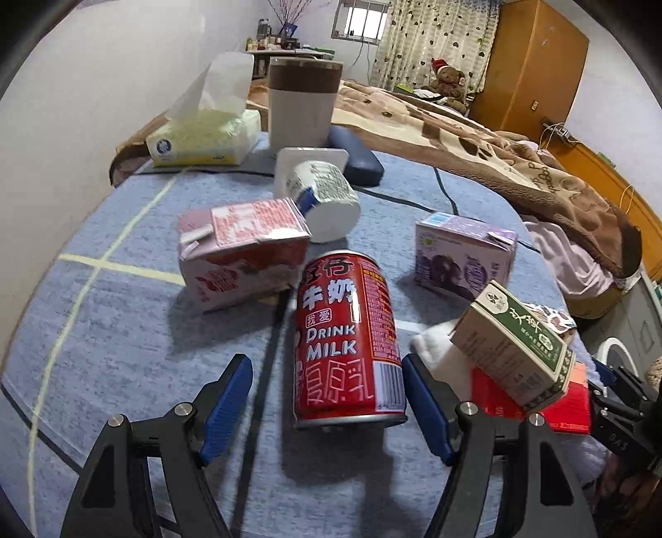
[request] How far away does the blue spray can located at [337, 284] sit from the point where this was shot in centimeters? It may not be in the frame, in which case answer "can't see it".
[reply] can't see it
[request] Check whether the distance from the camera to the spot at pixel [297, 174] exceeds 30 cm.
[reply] No
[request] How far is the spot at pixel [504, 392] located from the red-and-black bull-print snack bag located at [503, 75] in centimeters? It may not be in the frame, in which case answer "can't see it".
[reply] can't see it
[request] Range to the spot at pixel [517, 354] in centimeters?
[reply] Approx. 9.4 cm
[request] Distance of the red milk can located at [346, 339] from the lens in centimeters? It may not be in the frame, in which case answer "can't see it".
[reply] Approx. 9.9 cm
